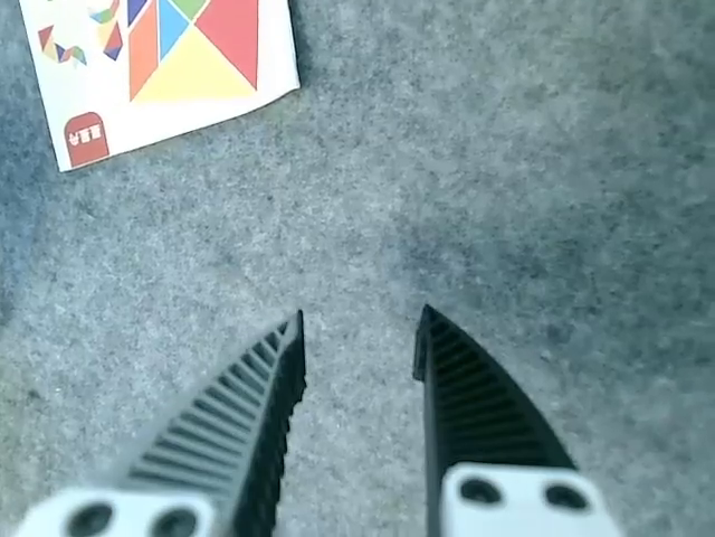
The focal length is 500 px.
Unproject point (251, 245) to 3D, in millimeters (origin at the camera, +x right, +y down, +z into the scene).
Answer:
(-34, -8, 163)

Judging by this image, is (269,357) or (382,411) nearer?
(269,357)

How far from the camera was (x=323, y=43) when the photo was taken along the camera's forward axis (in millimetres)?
150

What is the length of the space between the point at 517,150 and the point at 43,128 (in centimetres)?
16.2

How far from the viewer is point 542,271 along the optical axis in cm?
14.1

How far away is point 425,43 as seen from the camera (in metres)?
0.142

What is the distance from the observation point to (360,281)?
154mm

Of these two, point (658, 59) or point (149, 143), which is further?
point (149, 143)

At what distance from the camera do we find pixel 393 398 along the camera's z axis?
0.509 feet

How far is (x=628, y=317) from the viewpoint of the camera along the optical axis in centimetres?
13.7

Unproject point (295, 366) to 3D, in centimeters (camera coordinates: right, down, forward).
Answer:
(-1.4, 2.2, 11.7)

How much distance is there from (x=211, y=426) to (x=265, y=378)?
1.7 centimetres

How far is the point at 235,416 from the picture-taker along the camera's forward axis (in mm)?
92

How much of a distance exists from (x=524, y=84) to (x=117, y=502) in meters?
0.131

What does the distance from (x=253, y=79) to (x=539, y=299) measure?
108mm

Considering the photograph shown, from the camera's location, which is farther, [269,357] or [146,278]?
[146,278]

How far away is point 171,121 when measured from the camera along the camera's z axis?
16.6 centimetres
